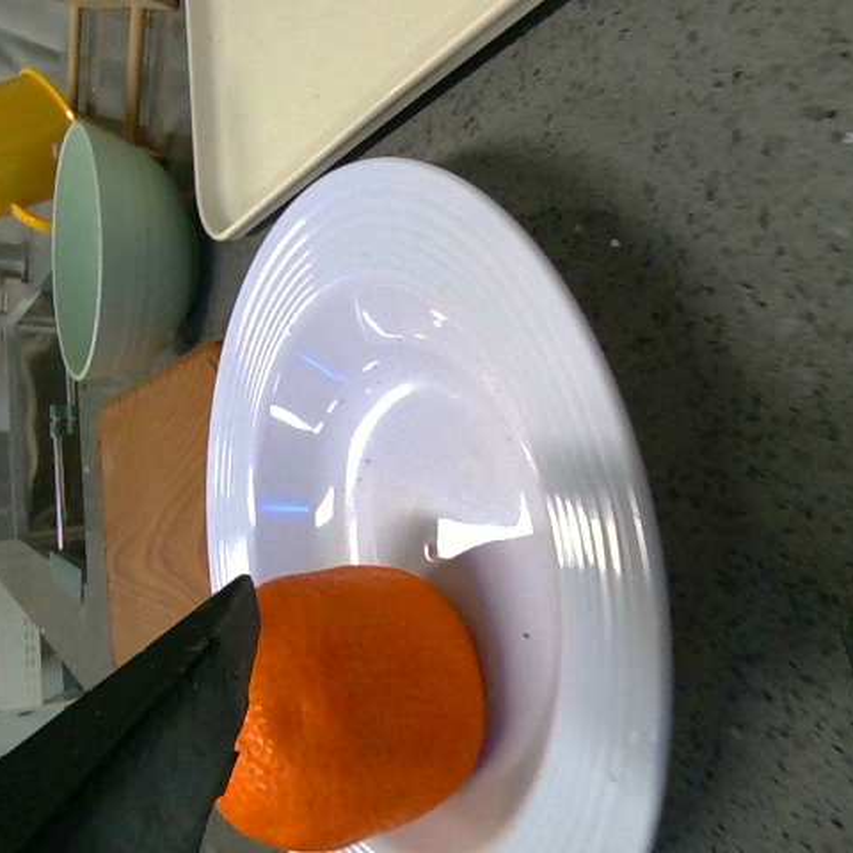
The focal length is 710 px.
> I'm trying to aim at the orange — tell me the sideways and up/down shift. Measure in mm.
34 millimetres to the left and 70 millimetres down
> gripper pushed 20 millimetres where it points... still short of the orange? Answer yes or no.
Yes
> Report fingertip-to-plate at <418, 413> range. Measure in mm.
124 millimetres
